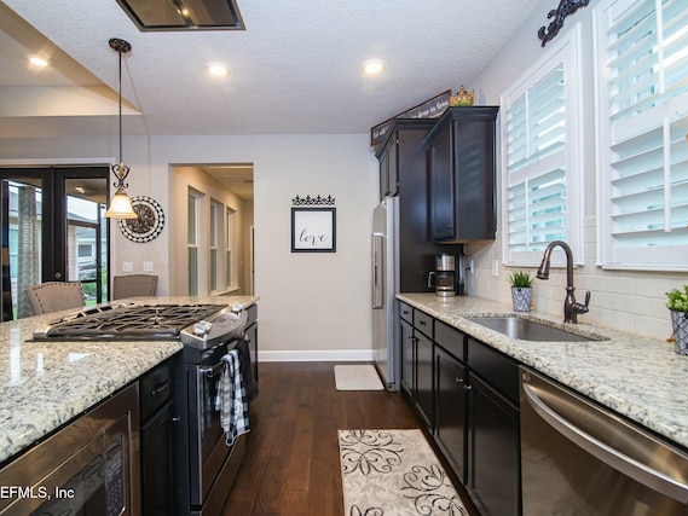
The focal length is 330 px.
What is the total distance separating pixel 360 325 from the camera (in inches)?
156

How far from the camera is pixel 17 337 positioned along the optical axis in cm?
125

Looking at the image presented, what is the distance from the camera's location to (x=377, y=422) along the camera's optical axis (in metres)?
2.43

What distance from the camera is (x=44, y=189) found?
12.3 feet

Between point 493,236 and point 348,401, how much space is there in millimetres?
1761

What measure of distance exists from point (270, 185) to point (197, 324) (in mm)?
2816

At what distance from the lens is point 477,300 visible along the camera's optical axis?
101 inches

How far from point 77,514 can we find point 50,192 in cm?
440

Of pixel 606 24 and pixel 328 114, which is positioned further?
pixel 328 114

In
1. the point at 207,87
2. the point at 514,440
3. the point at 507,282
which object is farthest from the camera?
the point at 207,87

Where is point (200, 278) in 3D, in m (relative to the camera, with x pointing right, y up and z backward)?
(-2.22, -0.32, -4.93)

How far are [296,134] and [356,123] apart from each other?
75 cm

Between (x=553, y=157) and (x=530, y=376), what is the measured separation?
132 cm

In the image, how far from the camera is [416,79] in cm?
277

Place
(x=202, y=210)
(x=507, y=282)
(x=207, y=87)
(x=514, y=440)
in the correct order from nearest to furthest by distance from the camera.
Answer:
(x=514, y=440) < (x=507, y=282) < (x=207, y=87) < (x=202, y=210)

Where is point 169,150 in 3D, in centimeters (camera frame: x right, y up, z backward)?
(-208, 128, -381)

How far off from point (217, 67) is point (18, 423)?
2652 millimetres

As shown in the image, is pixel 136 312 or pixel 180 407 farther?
pixel 136 312

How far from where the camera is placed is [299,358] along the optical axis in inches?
153

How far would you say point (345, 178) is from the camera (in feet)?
13.0

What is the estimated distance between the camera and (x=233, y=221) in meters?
6.98

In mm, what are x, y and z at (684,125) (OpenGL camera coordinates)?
(1158, 453, -1183)

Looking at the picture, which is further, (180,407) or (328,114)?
(328,114)
